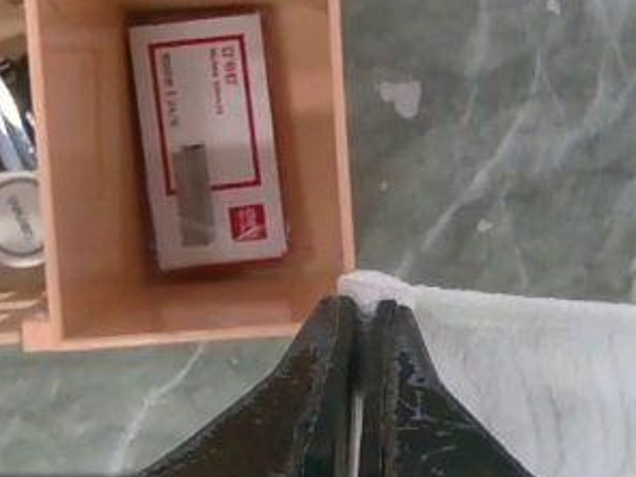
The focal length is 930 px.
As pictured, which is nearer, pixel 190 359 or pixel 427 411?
pixel 427 411

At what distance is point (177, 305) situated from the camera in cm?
23.7

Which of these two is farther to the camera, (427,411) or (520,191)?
(520,191)

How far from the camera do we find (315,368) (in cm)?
11.0

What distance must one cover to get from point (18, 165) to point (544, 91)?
153 millimetres

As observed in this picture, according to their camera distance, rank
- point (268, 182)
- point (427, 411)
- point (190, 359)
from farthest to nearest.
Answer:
point (190, 359), point (268, 182), point (427, 411)

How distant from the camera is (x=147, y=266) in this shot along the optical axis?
27.3cm

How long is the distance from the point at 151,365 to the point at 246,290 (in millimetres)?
51

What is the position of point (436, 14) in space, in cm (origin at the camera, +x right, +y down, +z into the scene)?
(3.6, -6.8, 27.8)

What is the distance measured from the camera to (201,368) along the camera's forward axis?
0.958 ft

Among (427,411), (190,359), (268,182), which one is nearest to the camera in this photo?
(427,411)

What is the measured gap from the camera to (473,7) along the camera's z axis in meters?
0.28

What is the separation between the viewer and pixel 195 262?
0.27m

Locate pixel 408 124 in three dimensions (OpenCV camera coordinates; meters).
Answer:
(0.028, -0.035, 0.282)

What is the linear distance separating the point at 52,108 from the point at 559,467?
0.14 metres

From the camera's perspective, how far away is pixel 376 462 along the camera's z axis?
0.08 meters

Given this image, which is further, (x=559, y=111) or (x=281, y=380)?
(x=559, y=111)

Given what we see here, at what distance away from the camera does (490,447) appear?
0.09 m

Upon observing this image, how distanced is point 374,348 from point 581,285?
181 millimetres

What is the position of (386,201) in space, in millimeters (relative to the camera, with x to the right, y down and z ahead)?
(22, -11, 284)

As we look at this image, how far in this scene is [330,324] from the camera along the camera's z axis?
4.99 inches

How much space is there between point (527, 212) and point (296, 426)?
203 mm
